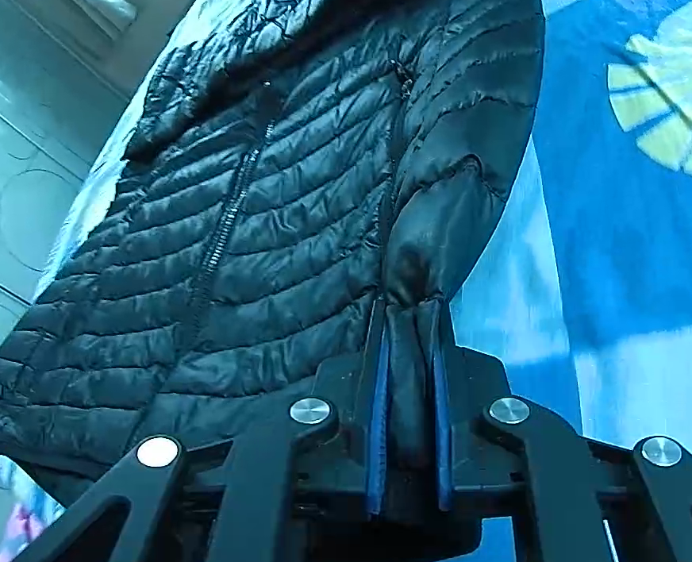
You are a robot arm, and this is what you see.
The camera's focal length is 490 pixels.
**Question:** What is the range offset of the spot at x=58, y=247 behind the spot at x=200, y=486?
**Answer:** 28.0 in

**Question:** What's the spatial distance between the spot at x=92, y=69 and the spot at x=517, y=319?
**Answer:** 114.6 in

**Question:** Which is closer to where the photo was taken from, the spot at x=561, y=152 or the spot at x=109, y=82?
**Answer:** the spot at x=561, y=152

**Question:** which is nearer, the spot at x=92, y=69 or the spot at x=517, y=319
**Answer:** the spot at x=517, y=319

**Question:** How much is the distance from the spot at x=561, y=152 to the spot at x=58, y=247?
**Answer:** 33.7 in

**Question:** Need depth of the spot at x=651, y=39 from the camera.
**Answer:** 7.3 in

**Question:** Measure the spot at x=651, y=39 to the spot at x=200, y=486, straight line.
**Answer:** 10.1 in

